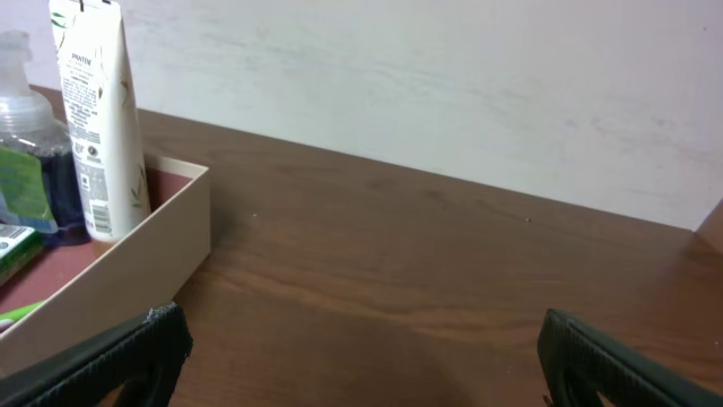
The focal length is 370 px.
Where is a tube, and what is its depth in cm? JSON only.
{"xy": [98, 100], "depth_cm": 24.6}
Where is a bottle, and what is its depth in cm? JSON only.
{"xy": [41, 205], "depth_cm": 29.7}
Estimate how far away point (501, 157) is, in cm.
59.4
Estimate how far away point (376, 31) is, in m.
0.52
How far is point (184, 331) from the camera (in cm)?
9.5
